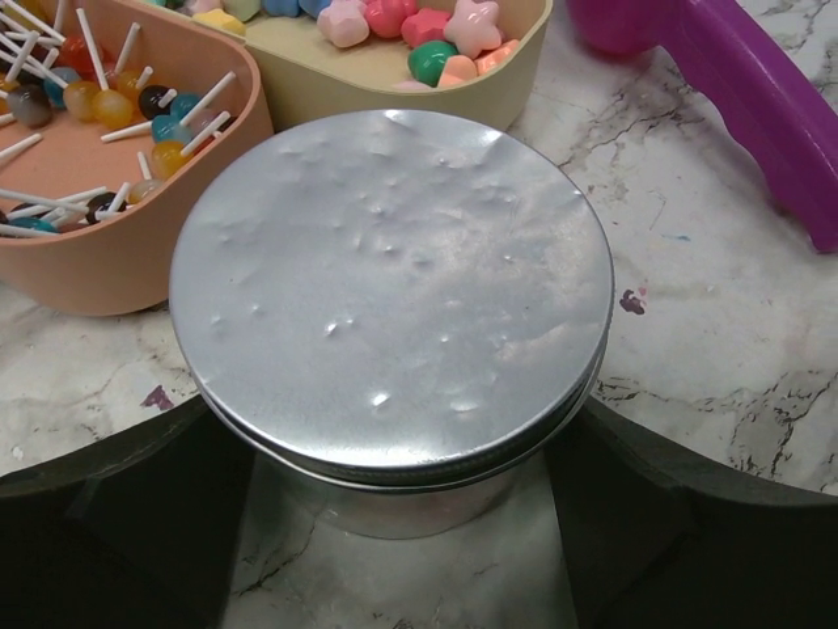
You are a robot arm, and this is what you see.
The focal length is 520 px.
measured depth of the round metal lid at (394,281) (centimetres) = 9.3
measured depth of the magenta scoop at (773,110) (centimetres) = 18.8
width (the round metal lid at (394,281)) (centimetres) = 7.9
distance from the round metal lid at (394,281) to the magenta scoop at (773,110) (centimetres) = 18.0
